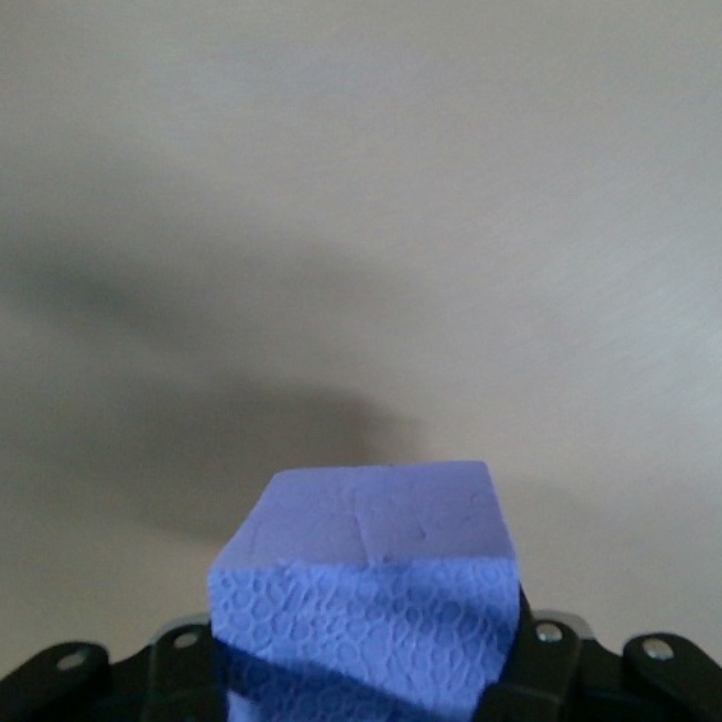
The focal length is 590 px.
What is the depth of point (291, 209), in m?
0.220
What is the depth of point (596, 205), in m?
0.215
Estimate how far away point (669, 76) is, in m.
0.209
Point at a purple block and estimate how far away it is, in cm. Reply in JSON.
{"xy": [365, 585], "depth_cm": 10.6}
